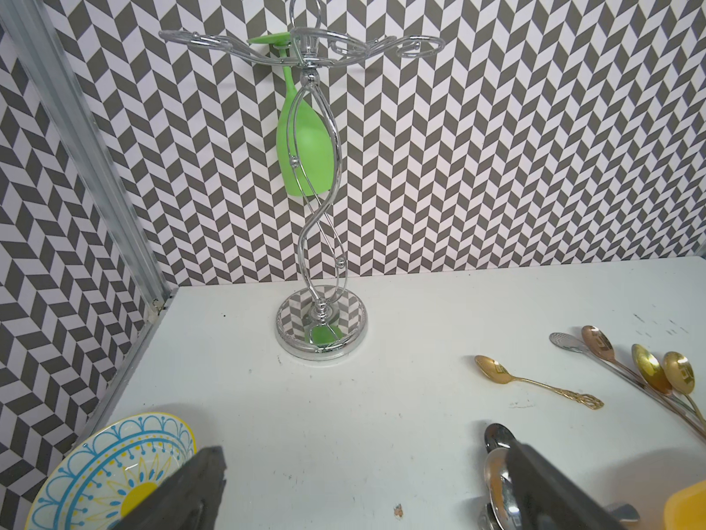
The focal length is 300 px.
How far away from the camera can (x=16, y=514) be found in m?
0.290

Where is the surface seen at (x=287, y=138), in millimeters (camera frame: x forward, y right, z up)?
(364, -77, 140)

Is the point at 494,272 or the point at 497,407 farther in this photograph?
the point at 494,272

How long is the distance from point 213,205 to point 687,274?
0.946m

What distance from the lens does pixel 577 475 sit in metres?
0.308

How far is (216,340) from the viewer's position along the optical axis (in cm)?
45.9

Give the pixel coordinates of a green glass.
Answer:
(305, 142)

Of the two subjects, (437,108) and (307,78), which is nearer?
(307,78)

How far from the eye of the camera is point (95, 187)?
0.434 metres

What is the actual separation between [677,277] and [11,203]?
3.533ft

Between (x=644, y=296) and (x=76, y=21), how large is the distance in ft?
3.094

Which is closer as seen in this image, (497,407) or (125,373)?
(497,407)

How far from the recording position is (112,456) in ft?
0.909

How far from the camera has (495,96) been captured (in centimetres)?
46.2

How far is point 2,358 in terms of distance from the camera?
0.300m

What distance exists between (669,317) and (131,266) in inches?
36.85

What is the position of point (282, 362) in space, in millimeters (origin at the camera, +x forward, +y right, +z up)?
(429, -104, -137)

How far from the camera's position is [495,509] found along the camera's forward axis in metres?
0.275

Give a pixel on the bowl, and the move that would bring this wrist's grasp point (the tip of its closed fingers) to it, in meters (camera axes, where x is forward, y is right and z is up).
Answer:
[107, 473], offset (0.181, -0.238, -0.132)
